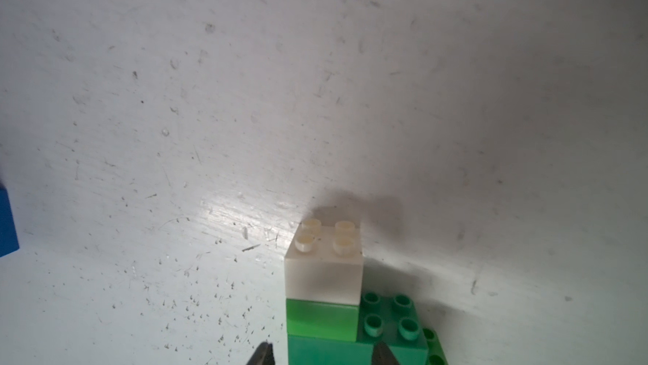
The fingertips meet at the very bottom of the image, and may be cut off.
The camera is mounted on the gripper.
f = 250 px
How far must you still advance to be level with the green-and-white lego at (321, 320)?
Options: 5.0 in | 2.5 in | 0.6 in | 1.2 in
0.6 in
